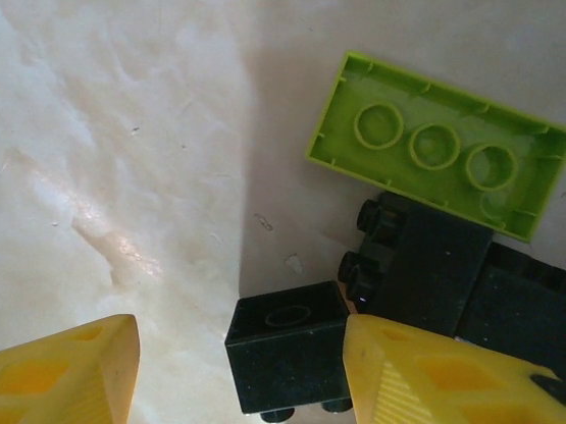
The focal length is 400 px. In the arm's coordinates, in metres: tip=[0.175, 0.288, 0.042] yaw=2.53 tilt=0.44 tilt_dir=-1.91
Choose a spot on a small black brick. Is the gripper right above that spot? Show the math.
Small black brick: at (290, 342)
Where the gripper would land: (246, 320)
Gap right in the picture ≈ 0.012 m
Gap up in the picture ≈ -0.003 m
Picture right, in the arm's axes = (cos(yaw), sin(yaw)) = (cos(2.53), sin(2.53)) = (-0.819, 0.574)
Picture up, in the arm's axes = (-sin(yaw), cos(yaw)) = (-0.574, -0.819)
Move = gap right × picture right + gap up × picture up = 0.012 × (-0.819, 0.574) + (-0.003) × (-0.574, -0.819) = (-0.008, 0.009) m
Target = tip + move = (0.175, 0.288) + (-0.008, 0.009) = (0.167, 0.297) m
Length of the move = √((-0.008)² + 0.009²) = 0.012 m
Lined up (within 0.02 m)? 0.012 < 0.02, so yes
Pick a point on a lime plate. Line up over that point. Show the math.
Lime plate: at (439, 145)
Where the gripper would land: (246, 320)
Gap right in the picture ≈ 0.051 m
Gap up in the picture ≈ 0.046 m
Picture right, in the arm's axes = (cos(yaw), sin(yaw)) = (cos(2.53), sin(2.53)) = (-0.819, 0.574)
Picture up, in the arm's axes = (-sin(yaw), cos(yaw)) = (-0.574, -0.819)
Move = gap right × picture right + gap up × picture up = 0.051 × (-0.819, 0.574) + 0.046 × (-0.574, -0.819) = (-0.068, -0.008) m
Target = tip + move = (0.175, 0.288) + (-0.068, -0.008) = (0.107, 0.280) m
Length of the move = √((-0.068)² + (-0.008)²) = 0.068 m
Lined up before moving (within 0.02 m)? 0.068 ≥ 0.02, so no
